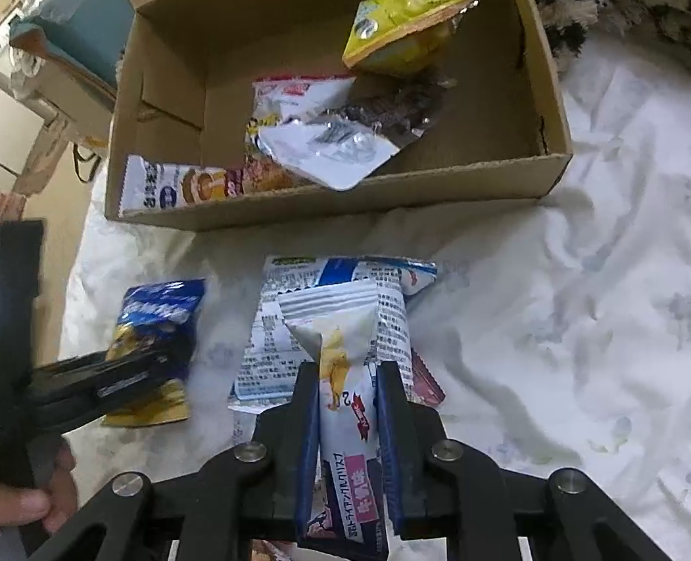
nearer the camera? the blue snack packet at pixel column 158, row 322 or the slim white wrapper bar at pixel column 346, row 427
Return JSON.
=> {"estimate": "slim white wrapper bar"}
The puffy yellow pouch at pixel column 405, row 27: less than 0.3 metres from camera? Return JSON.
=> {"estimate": true}
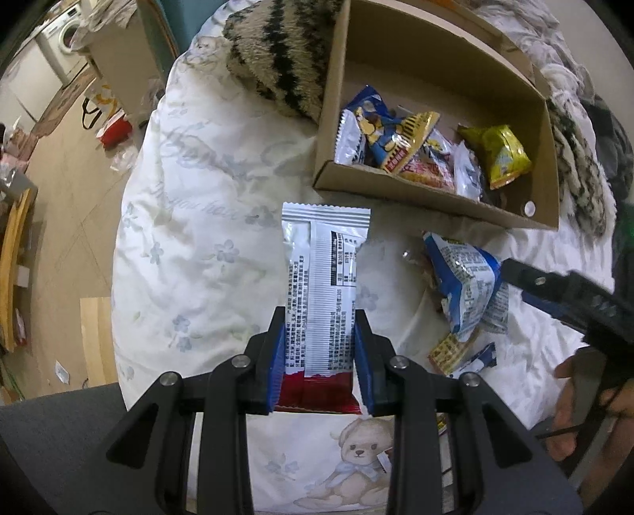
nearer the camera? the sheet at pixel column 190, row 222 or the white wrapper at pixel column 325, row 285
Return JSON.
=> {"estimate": "white wrapper"}
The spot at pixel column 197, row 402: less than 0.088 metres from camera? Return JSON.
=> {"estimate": true}
